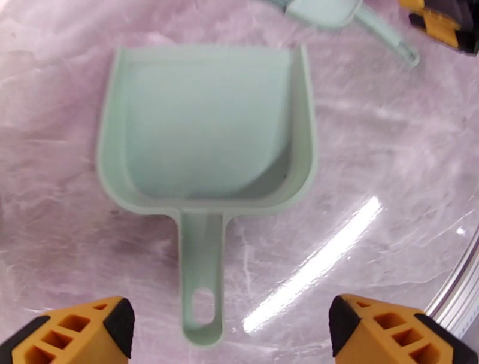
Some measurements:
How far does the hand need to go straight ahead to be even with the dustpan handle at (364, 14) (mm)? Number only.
177
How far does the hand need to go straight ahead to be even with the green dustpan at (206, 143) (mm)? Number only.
108
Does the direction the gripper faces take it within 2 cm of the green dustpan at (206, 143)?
Nope
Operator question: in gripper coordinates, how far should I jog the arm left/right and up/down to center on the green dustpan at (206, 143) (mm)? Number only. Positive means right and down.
(-20, -32)
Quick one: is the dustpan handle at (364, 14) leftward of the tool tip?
Nope
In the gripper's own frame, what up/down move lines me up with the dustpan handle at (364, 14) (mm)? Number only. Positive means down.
-156
